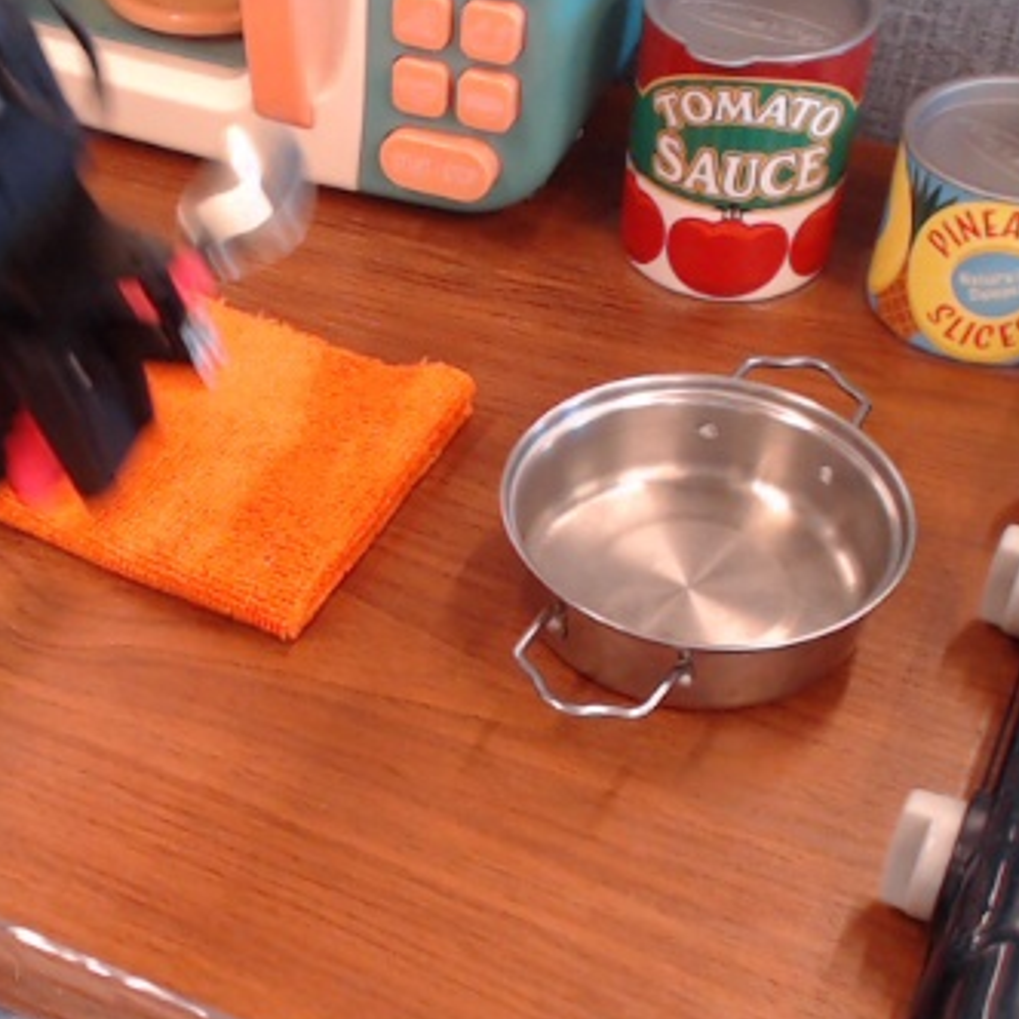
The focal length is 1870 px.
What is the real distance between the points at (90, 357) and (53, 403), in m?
0.014
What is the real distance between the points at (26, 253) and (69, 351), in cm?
2.2
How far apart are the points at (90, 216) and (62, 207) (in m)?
0.008
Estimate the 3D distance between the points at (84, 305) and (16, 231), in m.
0.020
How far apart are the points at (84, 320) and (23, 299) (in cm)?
1.4
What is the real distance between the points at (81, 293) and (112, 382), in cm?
2.9
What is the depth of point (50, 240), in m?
0.384
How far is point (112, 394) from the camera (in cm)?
39.6
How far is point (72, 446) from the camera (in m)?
0.404
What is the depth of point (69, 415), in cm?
39.4
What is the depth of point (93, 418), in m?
0.393
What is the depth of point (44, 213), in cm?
38.8
